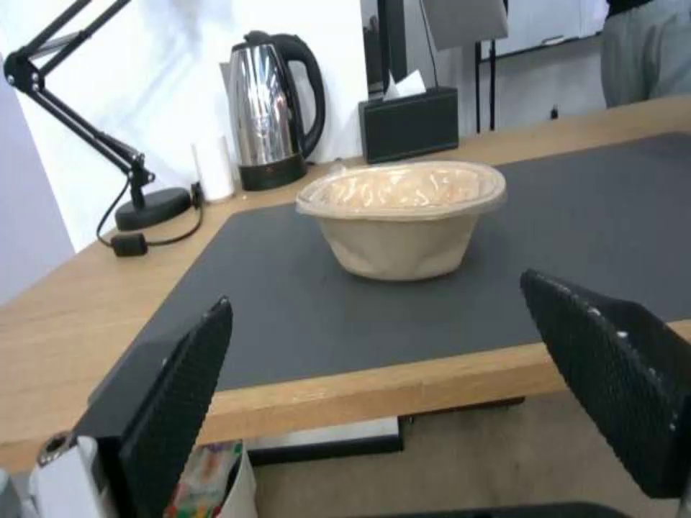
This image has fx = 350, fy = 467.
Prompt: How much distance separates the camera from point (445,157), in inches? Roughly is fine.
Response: Its depth is about 29 in.

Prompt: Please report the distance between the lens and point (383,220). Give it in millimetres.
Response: It's about 274 mm away.

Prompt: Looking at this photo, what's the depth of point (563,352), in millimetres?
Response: Roughly 102 mm.

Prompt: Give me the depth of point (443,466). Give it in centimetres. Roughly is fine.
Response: The camera is 117 cm from point (443,466).

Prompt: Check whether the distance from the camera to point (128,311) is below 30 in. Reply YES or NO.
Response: YES

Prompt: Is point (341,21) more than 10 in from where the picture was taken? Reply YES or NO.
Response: YES

